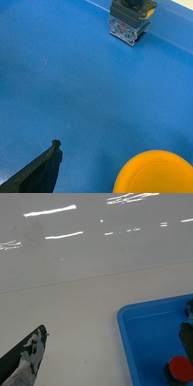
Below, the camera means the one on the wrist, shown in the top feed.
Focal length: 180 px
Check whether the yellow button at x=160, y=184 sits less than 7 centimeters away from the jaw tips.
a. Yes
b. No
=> a
